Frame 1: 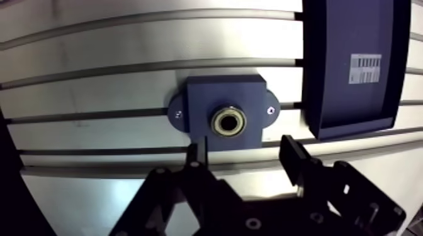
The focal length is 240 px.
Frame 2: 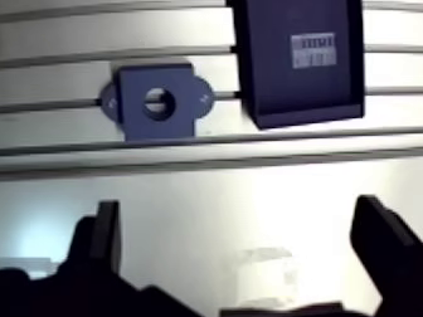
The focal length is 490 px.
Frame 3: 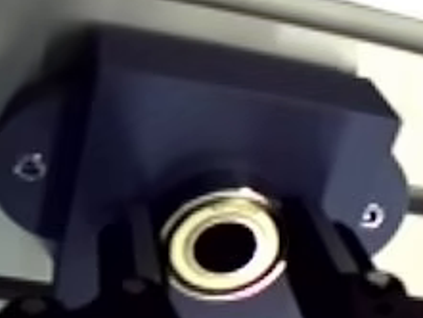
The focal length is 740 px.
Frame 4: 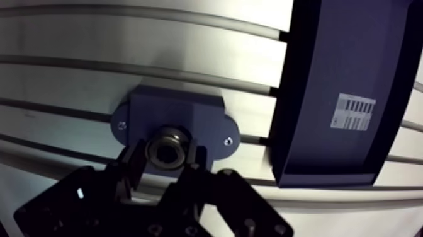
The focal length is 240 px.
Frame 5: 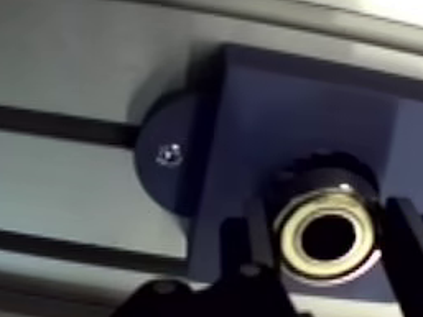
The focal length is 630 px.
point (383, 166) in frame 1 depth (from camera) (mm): 300
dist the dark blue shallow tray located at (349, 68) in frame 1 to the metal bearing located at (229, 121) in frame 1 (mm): 153
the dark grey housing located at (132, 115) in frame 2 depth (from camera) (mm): 488
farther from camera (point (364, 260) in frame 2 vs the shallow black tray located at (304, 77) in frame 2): shallow black tray located at (304, 77) in frame 2
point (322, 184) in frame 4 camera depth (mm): 221
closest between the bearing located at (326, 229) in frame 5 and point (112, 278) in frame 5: bearing located at (326, 229) in frame 5
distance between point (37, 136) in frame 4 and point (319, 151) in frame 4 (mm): 304
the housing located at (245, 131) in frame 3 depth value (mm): 174
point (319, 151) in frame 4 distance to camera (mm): 228
